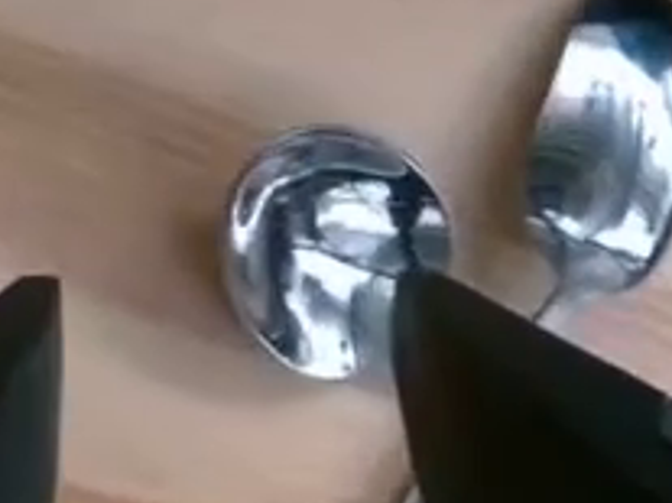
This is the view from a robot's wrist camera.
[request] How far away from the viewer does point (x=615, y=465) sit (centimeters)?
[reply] It's 7.2 cm away.
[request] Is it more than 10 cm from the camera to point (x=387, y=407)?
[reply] yes
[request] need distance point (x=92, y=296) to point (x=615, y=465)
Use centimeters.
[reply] Approximately 9.8 cm.
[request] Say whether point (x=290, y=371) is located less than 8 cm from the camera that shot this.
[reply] no
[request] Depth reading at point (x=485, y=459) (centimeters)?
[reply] Approximately 8.9 cm.
